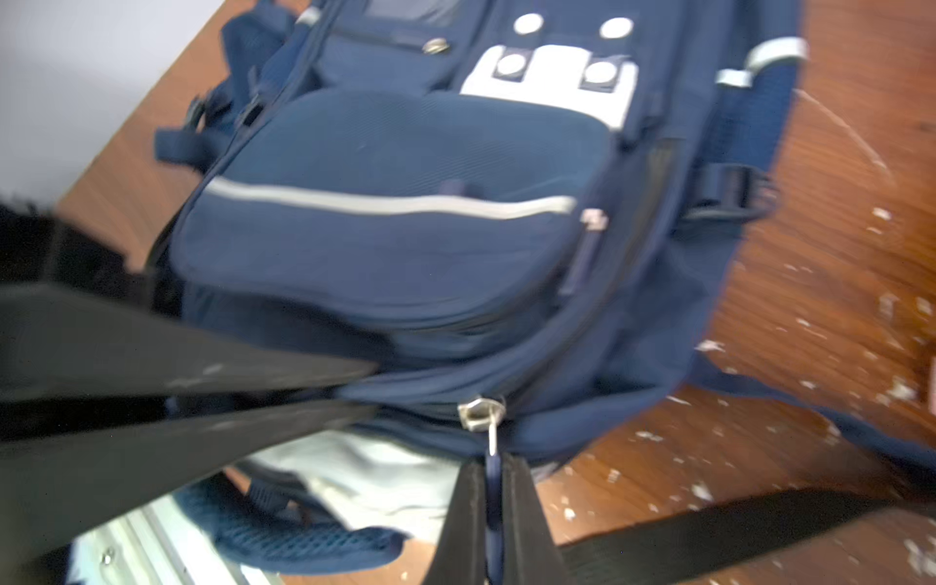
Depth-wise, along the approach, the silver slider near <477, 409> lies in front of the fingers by 0.020 meters.
